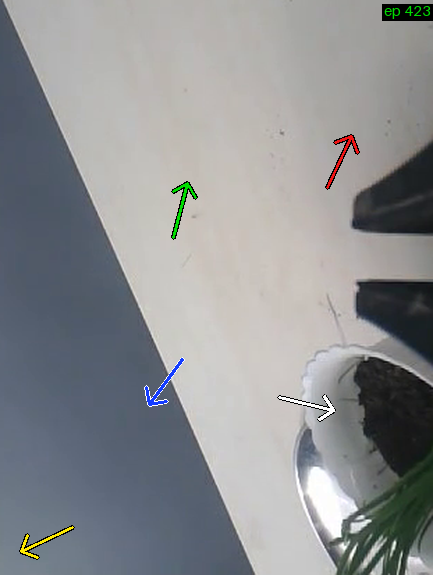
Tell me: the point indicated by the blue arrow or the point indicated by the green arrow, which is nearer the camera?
The point indicated by the green arrow
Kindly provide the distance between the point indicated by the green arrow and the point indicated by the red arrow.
7.0 inches
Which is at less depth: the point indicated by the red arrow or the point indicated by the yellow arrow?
The point indicated by the red arrow
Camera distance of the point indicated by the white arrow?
14.2 inches
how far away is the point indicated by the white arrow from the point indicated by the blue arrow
28.1 inches
